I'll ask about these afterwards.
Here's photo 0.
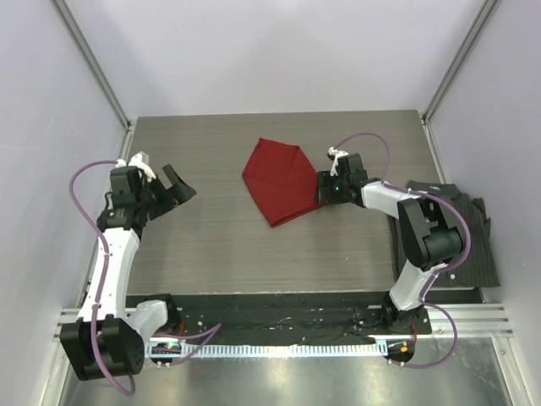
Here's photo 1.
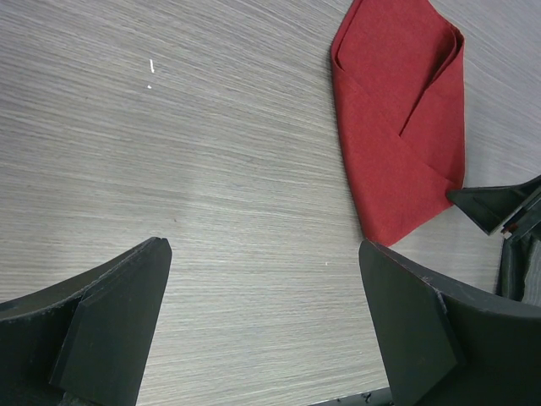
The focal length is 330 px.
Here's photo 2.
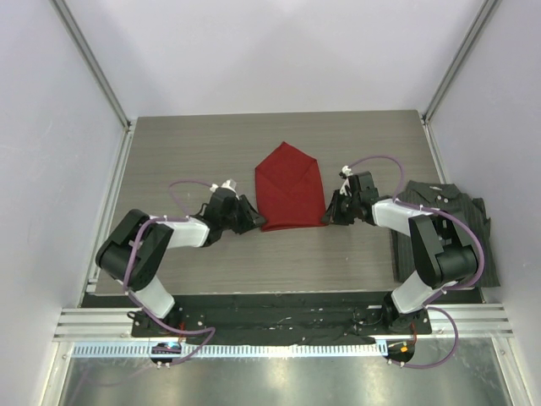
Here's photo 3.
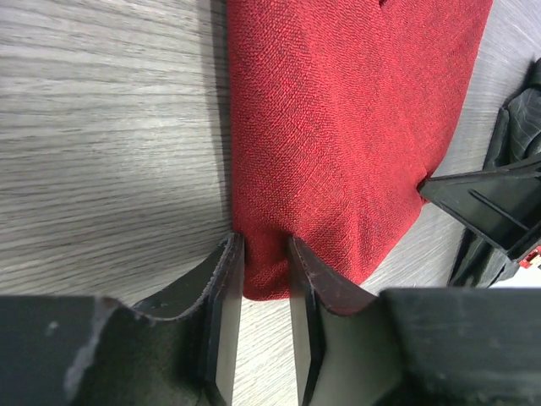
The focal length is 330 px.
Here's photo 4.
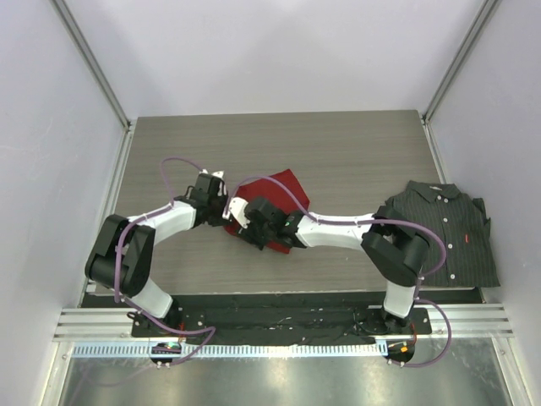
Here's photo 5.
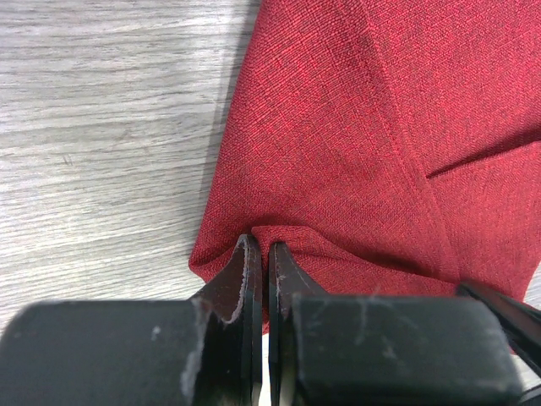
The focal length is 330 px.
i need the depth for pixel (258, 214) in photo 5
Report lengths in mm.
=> 151
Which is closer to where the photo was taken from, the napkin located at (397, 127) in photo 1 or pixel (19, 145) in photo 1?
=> pixel (19, 145) in photo 1
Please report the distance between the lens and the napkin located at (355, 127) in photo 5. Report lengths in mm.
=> 152
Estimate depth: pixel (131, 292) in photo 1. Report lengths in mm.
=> 107
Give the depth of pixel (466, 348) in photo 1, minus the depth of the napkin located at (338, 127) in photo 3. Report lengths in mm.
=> -94
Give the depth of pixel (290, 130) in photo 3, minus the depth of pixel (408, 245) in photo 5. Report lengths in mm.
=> -45
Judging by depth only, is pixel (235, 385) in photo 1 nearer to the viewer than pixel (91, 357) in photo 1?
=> no
